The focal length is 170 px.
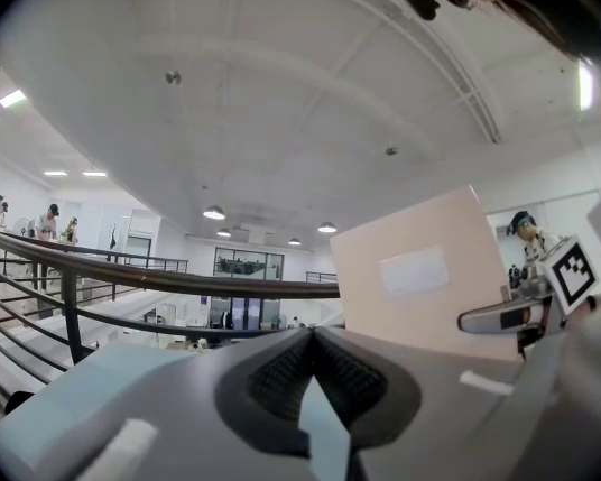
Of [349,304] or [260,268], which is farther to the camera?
[260,268]

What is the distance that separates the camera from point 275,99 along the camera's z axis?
226.9 centimetres

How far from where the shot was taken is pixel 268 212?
5.714m

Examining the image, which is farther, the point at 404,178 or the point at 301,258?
the point at 301,258

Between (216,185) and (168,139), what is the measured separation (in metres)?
1.741

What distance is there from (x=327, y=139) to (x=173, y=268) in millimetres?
5786

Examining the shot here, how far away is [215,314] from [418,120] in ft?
27.098

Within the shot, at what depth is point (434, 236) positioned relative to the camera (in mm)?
209

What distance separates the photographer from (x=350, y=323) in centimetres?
27.3

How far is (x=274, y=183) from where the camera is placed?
4.414m

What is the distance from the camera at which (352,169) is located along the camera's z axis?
379.9 centimetres

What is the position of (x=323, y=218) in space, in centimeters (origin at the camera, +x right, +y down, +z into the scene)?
(82.9, -81.7, 601.1)

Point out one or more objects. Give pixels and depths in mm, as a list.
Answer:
- dark curved metal railing (169, 279): 534 mm

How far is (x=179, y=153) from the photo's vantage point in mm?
3089

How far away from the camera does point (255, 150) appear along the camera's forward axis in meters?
3.356

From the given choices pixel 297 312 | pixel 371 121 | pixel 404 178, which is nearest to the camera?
pixel 371 121

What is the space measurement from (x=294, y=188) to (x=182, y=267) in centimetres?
483.2

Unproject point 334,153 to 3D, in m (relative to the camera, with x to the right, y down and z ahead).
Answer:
(0.724, -1.894, 3.361)
